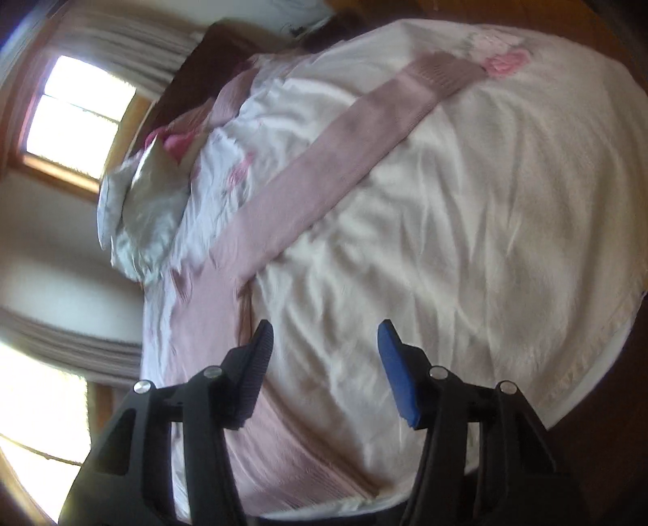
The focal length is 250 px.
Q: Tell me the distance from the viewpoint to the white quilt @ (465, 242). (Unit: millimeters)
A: approx. 178 mm
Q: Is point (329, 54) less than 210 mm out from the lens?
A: nope
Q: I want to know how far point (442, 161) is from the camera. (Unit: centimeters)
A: approx. 20.5 cm
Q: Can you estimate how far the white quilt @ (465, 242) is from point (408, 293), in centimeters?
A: approx. 6.6 cm
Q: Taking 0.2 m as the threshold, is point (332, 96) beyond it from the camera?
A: yep
